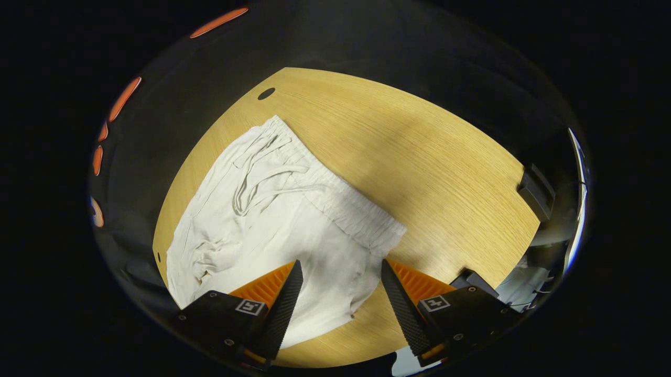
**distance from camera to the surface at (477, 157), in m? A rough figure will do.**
about 0.16 m

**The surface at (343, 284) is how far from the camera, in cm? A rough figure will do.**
about 14 cm

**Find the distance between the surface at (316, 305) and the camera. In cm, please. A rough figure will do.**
about 14 cm

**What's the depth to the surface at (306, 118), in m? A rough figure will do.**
about 0.25 m

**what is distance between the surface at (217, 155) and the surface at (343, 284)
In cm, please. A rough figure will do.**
about 37 cm

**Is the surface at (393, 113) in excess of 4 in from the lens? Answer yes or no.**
yes

